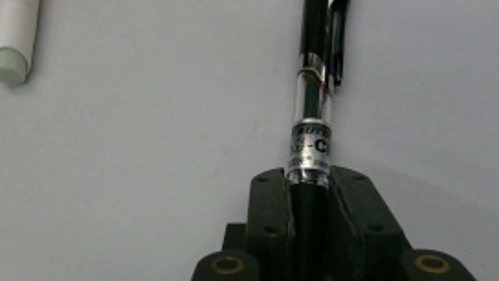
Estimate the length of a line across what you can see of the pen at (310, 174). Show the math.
Physical size ≈ 1.0 cm
Edge pixels: (286, 172), (328, 176)
Size in the image = sqrt((328 - 286)^2 + (176 - 172)^2) = 42 px
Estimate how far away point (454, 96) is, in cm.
12.4
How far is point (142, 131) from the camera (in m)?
0.13
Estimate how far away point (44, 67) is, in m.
0.14
